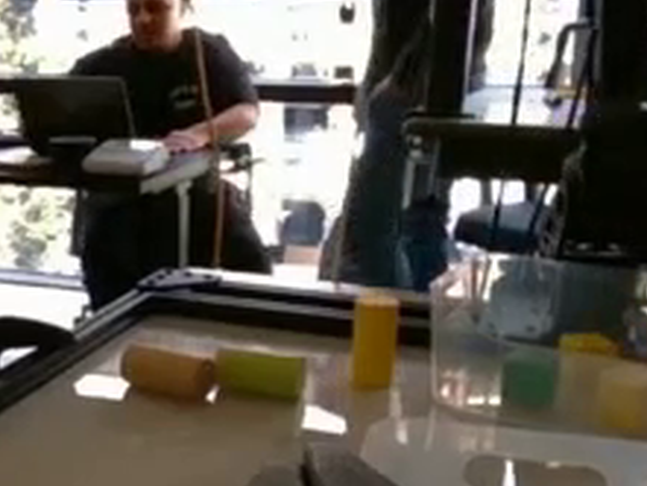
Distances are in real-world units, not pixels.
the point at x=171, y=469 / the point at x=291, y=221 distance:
2.879 meters
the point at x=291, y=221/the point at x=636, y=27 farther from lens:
The point at x=291, y=221
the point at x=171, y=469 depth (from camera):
0.528 meters
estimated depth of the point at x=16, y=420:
0.581 meters
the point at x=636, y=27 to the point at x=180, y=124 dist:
1.939 meters
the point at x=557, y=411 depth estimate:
0.617 meters
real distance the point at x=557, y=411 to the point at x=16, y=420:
0.344 meters
